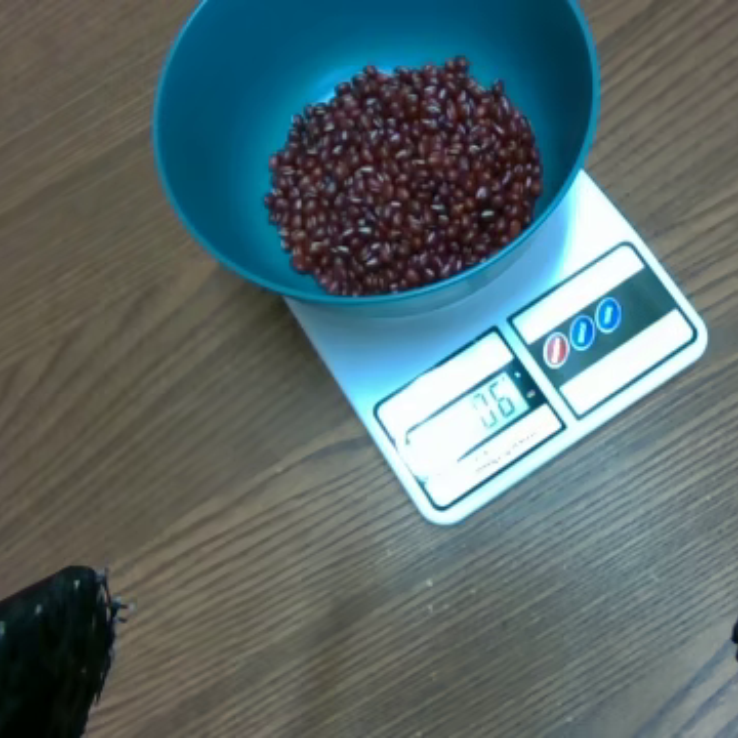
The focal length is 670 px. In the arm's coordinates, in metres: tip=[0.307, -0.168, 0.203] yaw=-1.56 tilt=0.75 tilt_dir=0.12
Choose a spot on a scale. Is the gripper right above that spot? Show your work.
Scale: pixel (480, 380)
Where the gripper would land: (479, 583)
Offset right in the image ~ 0.002 m
Offset up in the image ~ 0.088 m
Image right, in the arm's axes = (cos(yaw), sin(yaw)) = (cos(-1.56), sin(-1.56)) = (0.011, -1.000)
Image up, in the arm's axes = (-sin(yaw), cos(yaw)) = (1.000, 0.011)
Move = offset right * image right + offset up * image up = 0.002 * (0.011, -1.000) + 0.088 * (1.000, 0.011) = (0.088, -0.001) m
New position = tip + move = (0.307, -0.168) + (0.088, -0.001) = (0.395, -0.169) m
Distance to move = sqrt(0.088**2 + (-0.001)**2) = 0.088 m
Lined up (within 0.02 m)? 0.088 >= 0.02, so no
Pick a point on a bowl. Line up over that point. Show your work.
Bowl: pixel (265, 54)
Where the gripper would land: (479, 583)
Offset right in the image ~ -0.091 m
Offset up in the image ~ 0.225 m
Image right, in the arm's axes = (cos(yaw), sin(yaw)) = (cos(-1.56), sin(-1.56)) = (0.011, -1.000)
Image up, in the arm's axes = (-sin(yaw), cos(yaw)) = (1.000, 0.011)
Move = offset right * image right + offset up * image up = -0.091 * (0.011, -1.000) + 0.225 * (1.000, 0.011) = (0.224, 0.093) m
New position = tip + move = (0.307, -0.168) + (0.224, 0.093) = (0.531, -0.075) m
Distance to move = sqrt(0.224**2 + 0.093**2) = 0.243 m
Lined up to begin with (within 0.02 m)? 0.243 >= 0.02, so no
